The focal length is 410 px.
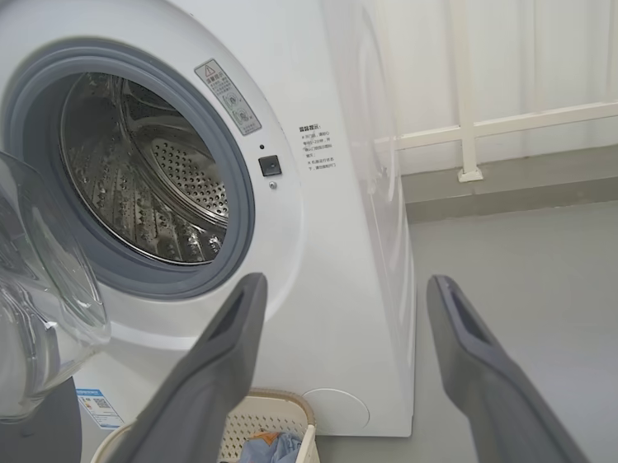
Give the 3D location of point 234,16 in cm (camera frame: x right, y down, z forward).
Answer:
(-6.6, -18.9, 35.2)

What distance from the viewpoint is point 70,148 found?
588 mm

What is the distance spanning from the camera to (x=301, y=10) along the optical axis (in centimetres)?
33.6

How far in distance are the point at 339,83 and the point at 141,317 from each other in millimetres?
440

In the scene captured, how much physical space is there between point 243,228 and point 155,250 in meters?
0.23

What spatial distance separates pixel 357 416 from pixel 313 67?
0.47 m

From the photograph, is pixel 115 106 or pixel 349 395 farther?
pixel 115 106

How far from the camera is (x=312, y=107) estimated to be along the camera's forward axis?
374 millimetres

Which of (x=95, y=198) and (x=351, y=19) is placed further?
(x=95, y=198)

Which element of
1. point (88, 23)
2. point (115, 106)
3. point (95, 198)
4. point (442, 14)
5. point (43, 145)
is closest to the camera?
point (88, 23)

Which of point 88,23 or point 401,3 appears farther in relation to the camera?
point 401,3

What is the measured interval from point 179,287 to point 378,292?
273 millimetres

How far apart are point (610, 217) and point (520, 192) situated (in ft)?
0.71

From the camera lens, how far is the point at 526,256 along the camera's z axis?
2.950 feet

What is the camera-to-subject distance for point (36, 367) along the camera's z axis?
0.32m

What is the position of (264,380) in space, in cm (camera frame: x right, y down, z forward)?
(-6.4, 21.1, 57.9)

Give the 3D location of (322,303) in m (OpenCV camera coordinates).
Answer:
(0.015, 0.088, 0.488)

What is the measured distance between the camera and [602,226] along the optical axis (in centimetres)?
91.9

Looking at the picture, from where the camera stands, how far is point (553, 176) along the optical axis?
106.0cm

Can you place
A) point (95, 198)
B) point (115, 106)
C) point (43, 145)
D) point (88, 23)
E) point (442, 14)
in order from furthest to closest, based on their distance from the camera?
1. point (442, 14)
2. point (115, 106)
3. point (95, 198)
4. point (43, 145)
5. point (88, 23)

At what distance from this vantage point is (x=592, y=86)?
1.01 m

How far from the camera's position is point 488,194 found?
1068 millimetres

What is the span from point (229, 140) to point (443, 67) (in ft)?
2.70
